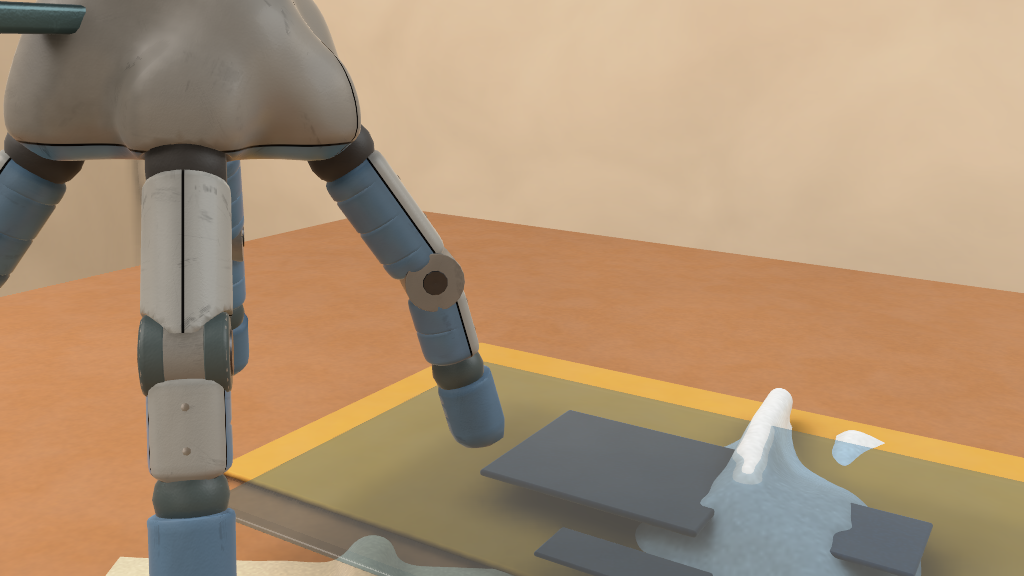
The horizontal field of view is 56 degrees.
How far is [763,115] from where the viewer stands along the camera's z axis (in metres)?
1.76

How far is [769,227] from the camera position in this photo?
1802mm

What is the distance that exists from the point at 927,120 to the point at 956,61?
0.10 meters

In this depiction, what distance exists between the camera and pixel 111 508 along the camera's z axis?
545 mm

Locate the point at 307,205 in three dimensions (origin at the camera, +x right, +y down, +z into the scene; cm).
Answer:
(-51.2, -20.7, 239.8)

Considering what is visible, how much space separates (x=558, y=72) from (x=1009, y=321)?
1.19 meters

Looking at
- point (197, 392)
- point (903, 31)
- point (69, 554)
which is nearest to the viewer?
point (197, 392)

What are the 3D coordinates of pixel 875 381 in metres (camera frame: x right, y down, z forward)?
(0.294, 0.076, 0.775)

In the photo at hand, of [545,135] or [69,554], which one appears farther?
[545,135]

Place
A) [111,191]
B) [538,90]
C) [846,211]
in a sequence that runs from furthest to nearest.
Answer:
[111,191], [538,90], [846,211]

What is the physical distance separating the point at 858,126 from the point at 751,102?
19.7 cm

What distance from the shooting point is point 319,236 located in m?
1.27

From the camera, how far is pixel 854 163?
66.87 inches

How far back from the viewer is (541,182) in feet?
6.68

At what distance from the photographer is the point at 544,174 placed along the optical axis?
202.8cm

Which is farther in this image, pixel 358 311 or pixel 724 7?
pixel 724 7

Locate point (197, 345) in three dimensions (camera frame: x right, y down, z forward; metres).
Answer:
(-0.079, 0.014, 0.240)

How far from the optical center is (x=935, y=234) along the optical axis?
1654mm

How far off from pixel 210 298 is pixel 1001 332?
86.2 cm

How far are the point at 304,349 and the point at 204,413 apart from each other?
59.0 centimetres

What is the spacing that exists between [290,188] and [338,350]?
5.494ft

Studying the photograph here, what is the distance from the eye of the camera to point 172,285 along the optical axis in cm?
24.3

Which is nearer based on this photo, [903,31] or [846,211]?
[903,31]
